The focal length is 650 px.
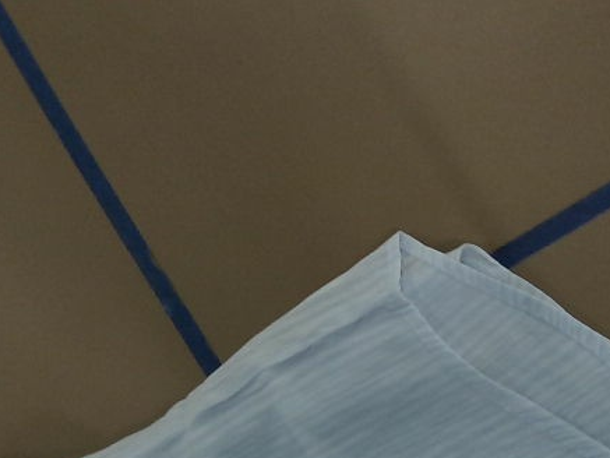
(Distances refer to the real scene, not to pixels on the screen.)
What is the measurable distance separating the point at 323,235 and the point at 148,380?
4.34 inches

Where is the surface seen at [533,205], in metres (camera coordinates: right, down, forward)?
(0.096, -0.010, 0.266)

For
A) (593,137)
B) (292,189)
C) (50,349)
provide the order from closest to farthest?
(593,137) < (292,189) < (50,349)

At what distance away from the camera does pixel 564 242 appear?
26.3 cm

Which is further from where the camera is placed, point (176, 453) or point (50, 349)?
point (50, 349)

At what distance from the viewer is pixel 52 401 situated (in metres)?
0.33

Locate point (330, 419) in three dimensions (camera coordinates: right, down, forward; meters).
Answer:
(0.011, 0.086, 0.287)

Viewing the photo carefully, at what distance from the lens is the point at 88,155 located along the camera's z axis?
1.050ft

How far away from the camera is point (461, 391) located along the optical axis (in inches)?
10.80

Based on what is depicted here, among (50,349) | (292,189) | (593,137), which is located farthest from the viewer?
(50,349)

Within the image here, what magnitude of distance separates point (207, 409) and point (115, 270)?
0.08m

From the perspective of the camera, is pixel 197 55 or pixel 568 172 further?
pixel 197 55

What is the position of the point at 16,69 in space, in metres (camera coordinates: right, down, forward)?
(-0.140, -0.077, 0.329)

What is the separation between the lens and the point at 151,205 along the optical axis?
1.022ft

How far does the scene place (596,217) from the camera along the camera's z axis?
26.0 centimetres

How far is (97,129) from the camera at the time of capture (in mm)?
319

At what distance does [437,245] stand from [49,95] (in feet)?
0.65

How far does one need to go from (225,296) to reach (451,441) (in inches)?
4.78

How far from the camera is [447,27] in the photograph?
0.912 feet

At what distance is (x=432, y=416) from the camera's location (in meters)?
0.28

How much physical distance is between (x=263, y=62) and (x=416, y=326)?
0.449 feet

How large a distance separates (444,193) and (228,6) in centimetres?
13.0

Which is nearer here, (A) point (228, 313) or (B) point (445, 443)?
(B) point (445, 443)
